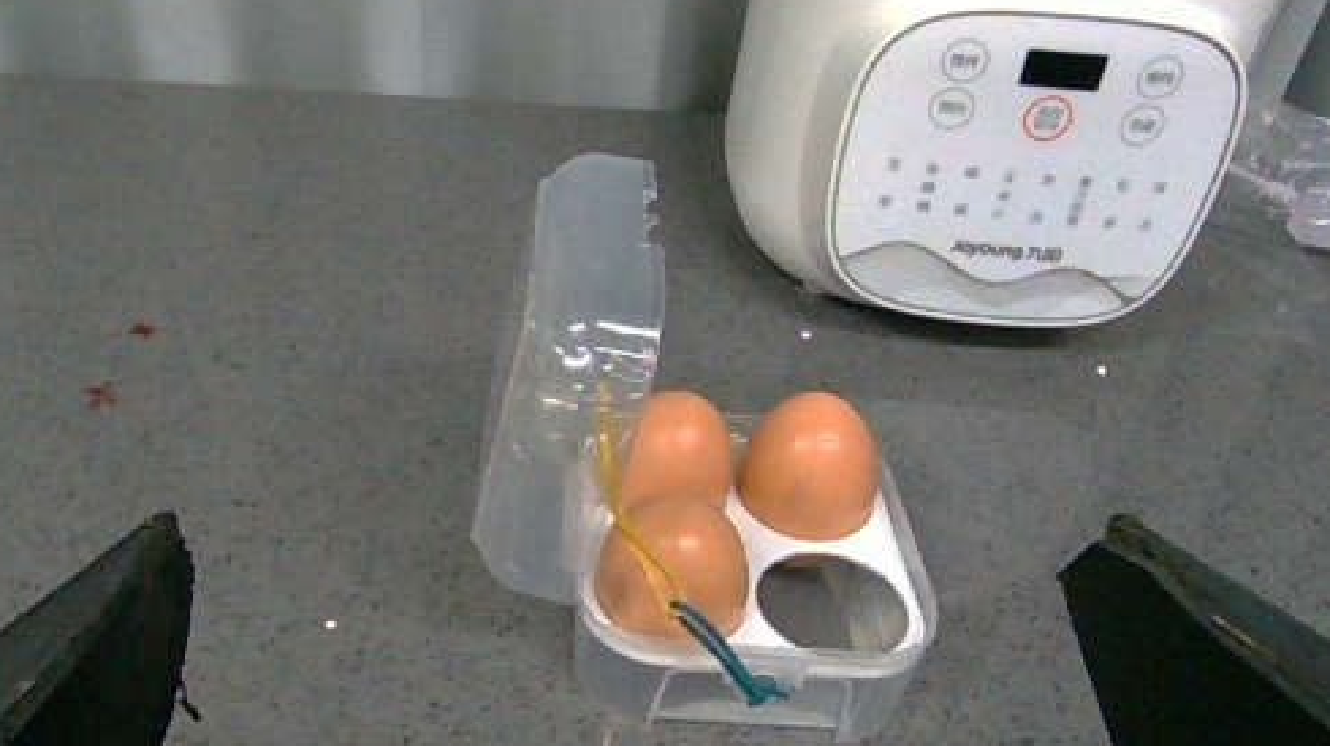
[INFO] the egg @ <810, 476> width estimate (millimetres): 38
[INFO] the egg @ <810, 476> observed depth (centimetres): 31.5
